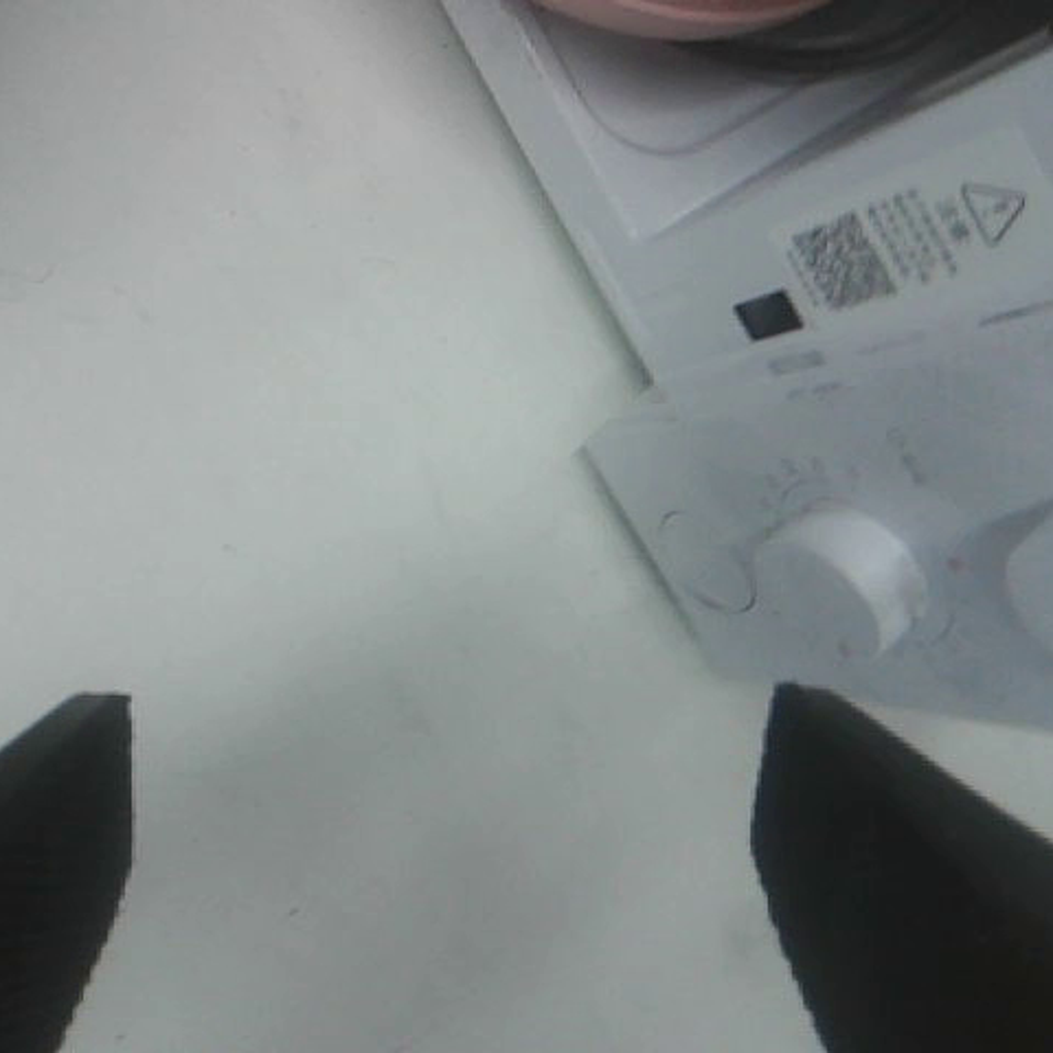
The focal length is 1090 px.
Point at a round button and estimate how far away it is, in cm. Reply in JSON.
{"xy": [845, 591], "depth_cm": 25.4}
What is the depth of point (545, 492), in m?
0.35
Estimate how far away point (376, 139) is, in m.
0.34
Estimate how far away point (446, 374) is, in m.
0.34
